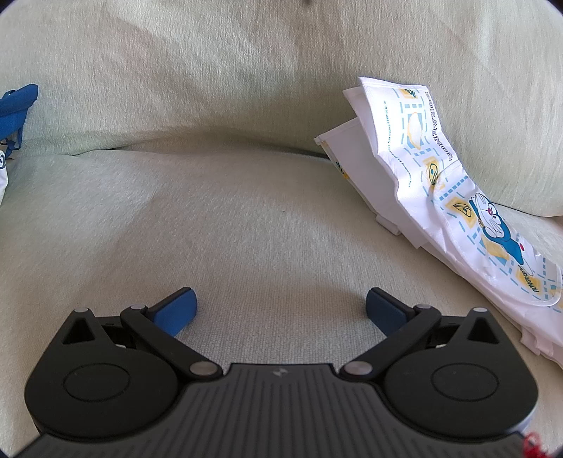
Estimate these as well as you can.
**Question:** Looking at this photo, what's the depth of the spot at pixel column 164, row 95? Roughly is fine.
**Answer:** 9 inches

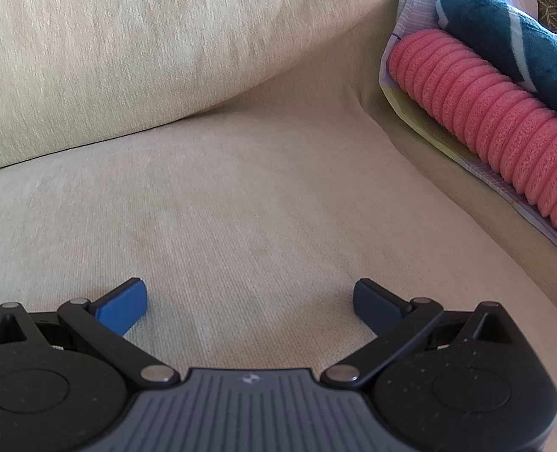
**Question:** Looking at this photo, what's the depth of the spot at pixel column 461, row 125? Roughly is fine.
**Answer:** 10 inches

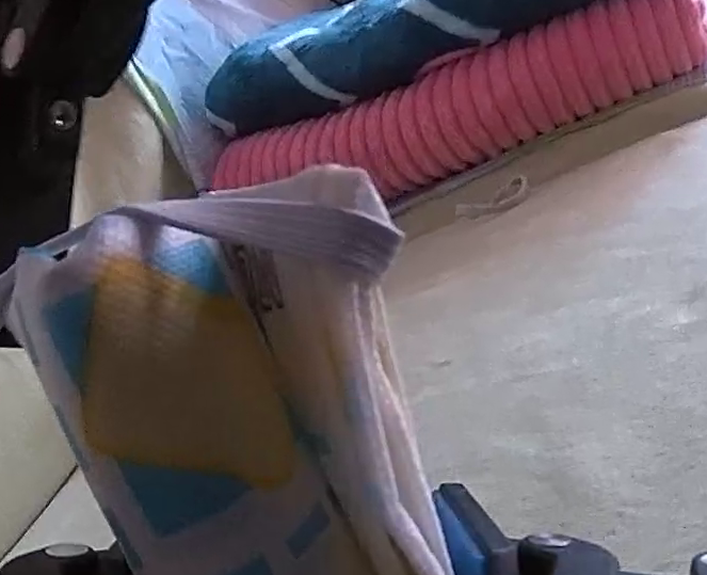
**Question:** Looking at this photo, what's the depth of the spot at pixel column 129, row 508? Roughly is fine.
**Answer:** 4 inches

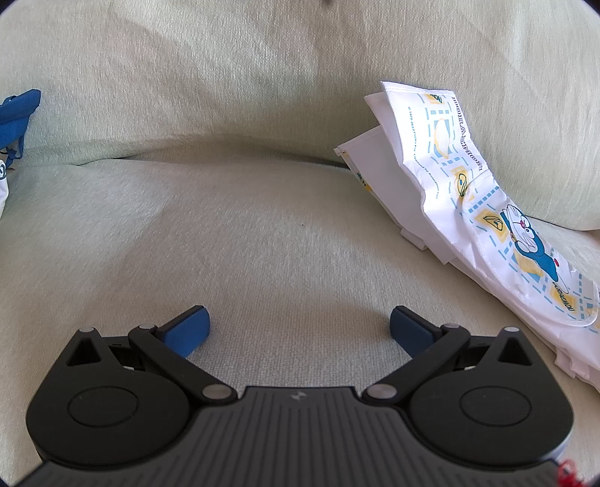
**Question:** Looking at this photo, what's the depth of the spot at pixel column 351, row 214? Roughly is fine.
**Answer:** 8 inches

